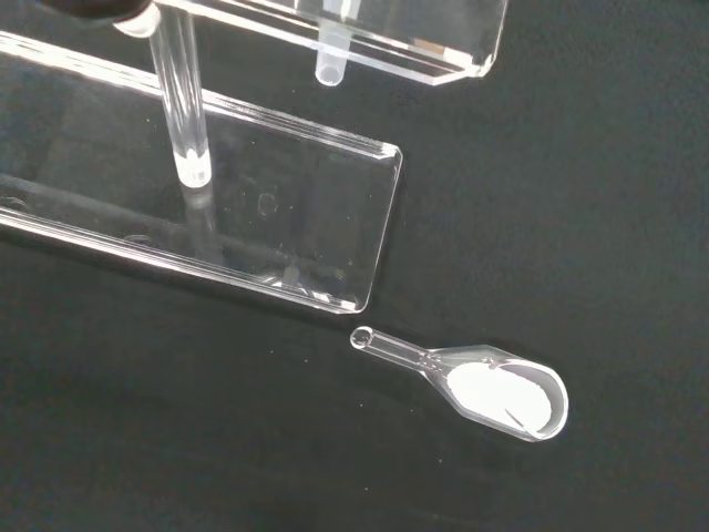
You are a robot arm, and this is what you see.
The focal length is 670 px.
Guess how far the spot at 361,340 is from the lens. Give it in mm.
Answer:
330 millimeters.
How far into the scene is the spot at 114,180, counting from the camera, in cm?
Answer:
33.7 centimeters.
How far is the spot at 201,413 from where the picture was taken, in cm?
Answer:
30.7 centimeters.
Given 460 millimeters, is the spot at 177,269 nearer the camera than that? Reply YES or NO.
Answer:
YES.
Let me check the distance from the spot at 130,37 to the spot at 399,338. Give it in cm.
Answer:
21.6 centimeters.
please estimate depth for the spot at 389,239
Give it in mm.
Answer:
351 millimeters.
